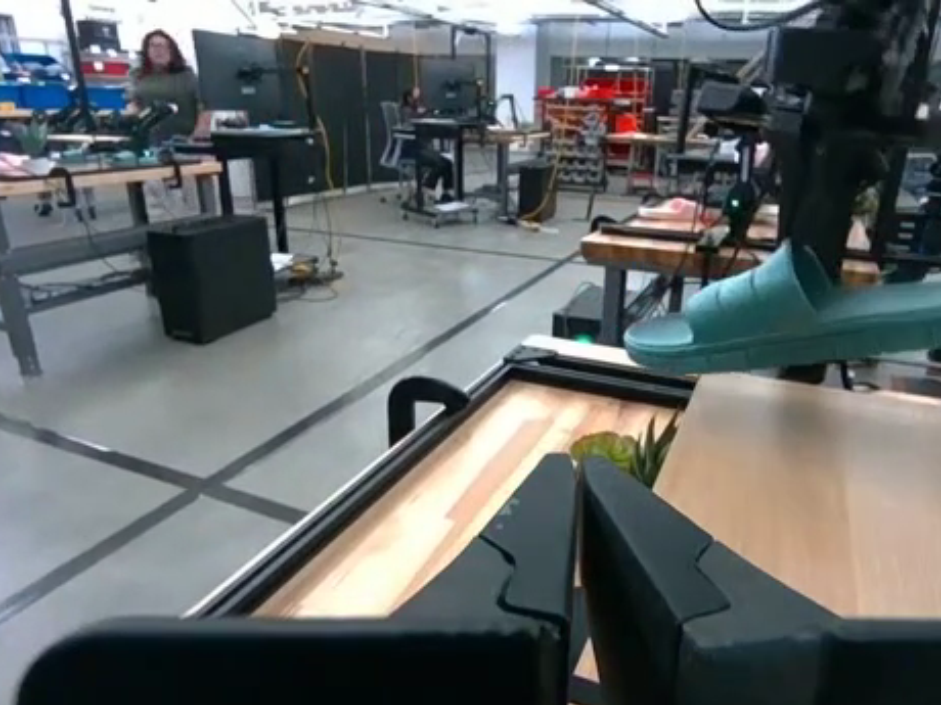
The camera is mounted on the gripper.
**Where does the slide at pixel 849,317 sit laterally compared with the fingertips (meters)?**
I'd say 0.193 meters right.

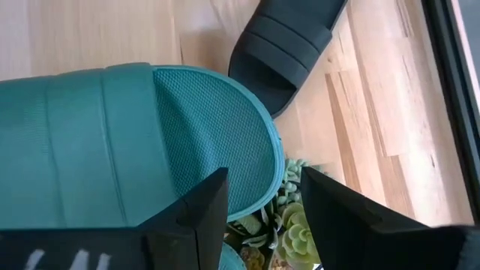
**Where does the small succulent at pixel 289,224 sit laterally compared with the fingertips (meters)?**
I'd say 0.031 meters right.

